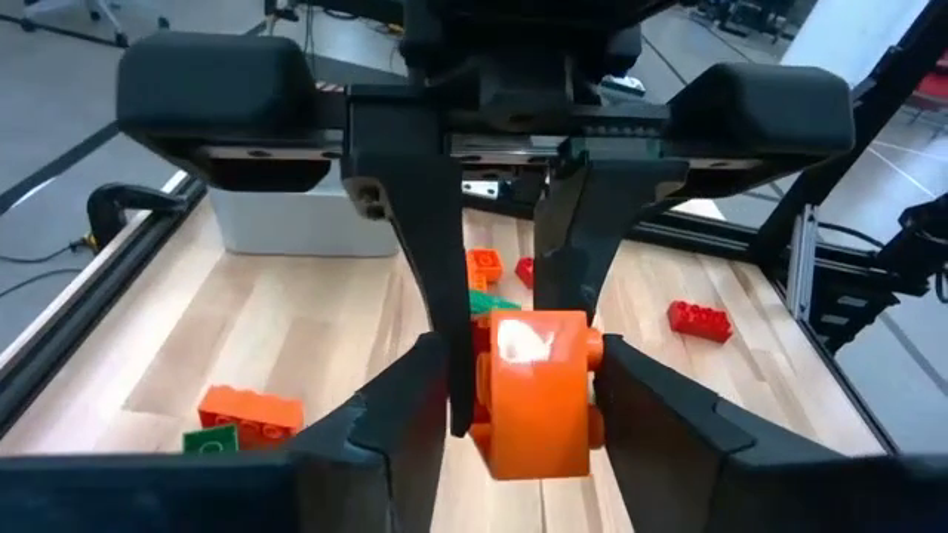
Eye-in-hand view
**Question:** Side offset from my fingertips to the green block located at (222, 438)? Report lengths in centimeters.
**Answer:** 17.8 centimetres to the left, approximately.

**Question:** Side offset from my fingertips to the orange block located at (264, 415)? Report lengths in centimeters.
**Answer:** 15.4 centimetres to the left, approximately.

**Question:** Determine if the end effector, advanced 30 centimetres along its pointing direction, would still be short of the green block located at (222, 438).
**Answer:** No.

**Question:** How far must the end effector move forward until its tips are level with the orange block located at (264, 415)? Report lengths in centimeters.
**Answer:** Still 17.1 centimetres.

